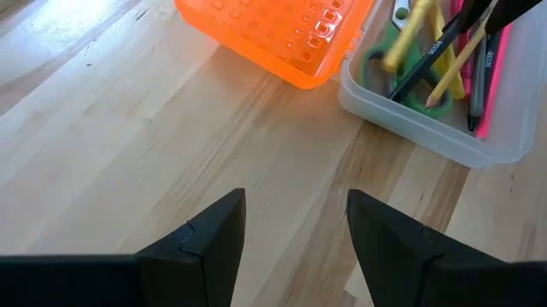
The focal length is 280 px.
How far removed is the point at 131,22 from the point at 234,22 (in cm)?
8.9

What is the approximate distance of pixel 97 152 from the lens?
194mm

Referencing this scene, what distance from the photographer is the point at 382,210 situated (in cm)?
8.5

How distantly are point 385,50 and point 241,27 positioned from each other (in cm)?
12.3

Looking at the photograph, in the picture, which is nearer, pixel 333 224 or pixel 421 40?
pixel 333 224

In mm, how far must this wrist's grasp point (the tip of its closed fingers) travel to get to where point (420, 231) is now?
48

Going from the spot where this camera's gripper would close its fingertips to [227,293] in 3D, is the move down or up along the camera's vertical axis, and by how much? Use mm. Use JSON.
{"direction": "down", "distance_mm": 20}

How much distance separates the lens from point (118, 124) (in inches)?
7.97

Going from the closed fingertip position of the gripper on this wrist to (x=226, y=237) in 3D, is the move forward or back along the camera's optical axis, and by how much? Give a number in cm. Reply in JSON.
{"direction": "back", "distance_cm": 3.5}

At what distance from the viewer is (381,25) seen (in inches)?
9.60

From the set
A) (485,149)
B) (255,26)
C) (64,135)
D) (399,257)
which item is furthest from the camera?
(255,26)

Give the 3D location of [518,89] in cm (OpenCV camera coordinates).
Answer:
(18.6, -5.1, 21.0)

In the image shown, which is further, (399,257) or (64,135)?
(64,135)

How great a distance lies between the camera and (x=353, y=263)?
0.18 meters

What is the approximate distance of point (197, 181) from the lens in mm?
192

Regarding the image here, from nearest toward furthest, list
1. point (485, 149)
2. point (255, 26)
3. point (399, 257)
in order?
point (399, 257) < point (485, 149) < point (255, 26)

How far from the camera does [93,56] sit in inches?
8.72

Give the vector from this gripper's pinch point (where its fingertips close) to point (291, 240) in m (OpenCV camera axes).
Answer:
(0.001, 0.037, 0.073)

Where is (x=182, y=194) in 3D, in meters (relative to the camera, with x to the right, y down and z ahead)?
(-0.063, 0.026, 0.188)

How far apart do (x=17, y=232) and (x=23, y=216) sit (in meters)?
0.01

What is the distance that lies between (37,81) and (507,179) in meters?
0.37

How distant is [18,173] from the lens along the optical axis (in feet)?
0.61

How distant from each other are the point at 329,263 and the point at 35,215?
0.19 m

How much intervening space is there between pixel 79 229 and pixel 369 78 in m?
0.23

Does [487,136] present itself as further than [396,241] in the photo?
Yes

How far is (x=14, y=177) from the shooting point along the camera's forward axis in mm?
183

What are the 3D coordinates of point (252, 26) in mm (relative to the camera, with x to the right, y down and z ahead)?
(-20, -112, 238)
